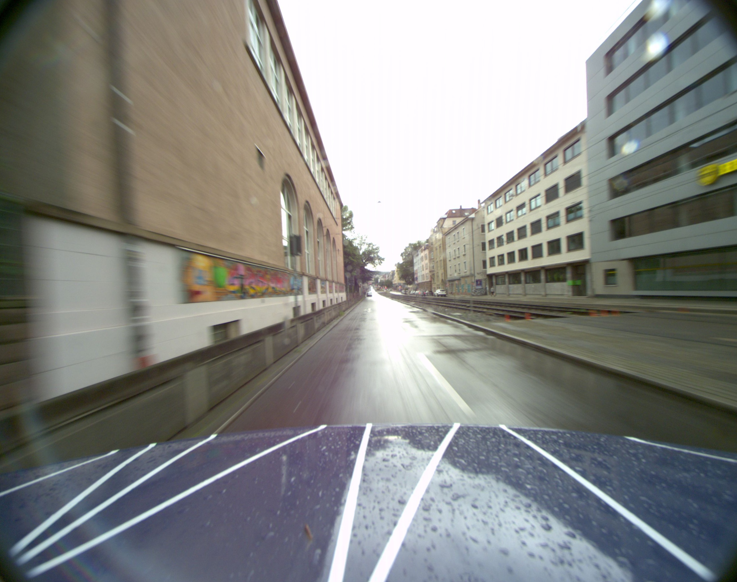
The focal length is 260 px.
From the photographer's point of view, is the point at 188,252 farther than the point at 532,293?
No

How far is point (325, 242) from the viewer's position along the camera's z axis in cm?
2460

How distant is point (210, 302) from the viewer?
6.61 meters

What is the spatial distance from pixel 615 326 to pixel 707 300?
1467cm

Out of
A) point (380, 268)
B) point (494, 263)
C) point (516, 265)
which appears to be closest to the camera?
point (516, 265)

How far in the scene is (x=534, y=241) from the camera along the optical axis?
1291 inches

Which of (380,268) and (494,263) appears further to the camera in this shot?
(380,268)

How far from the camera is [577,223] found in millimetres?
25773

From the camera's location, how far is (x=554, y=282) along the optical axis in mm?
29152

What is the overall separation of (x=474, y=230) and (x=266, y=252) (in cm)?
4595

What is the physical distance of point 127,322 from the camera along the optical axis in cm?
429

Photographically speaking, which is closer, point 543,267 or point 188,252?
point 188,252

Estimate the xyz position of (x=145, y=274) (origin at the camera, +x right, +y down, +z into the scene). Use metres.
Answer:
(-4.12, -0.30, 4.82)

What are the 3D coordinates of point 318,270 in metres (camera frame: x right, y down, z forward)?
(-3.96, -1.59, 20.44)

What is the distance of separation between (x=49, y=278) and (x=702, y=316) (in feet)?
55.8

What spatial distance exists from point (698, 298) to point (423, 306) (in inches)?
670

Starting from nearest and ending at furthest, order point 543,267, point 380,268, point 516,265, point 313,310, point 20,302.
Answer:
point 20,302, point 313,310, point 543,267, point 516,265, point 380,268

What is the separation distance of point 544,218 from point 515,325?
93.8 ft

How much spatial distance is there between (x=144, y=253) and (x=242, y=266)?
354 cm

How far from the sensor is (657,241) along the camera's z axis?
16057mm

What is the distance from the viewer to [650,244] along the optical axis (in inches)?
647

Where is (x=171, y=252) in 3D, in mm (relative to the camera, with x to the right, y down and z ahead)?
(-4139, -811, 5474)

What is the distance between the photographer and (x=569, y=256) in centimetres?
2691
